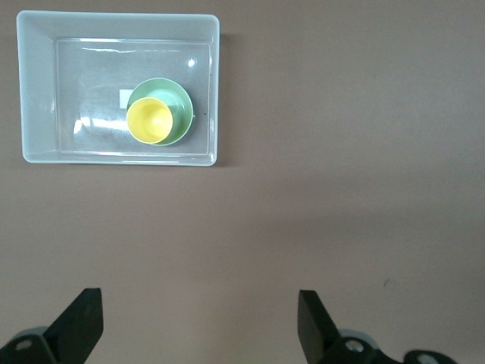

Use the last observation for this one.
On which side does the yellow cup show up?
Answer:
Left
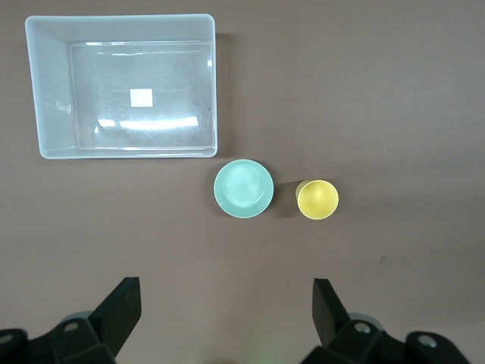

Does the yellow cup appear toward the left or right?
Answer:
Right
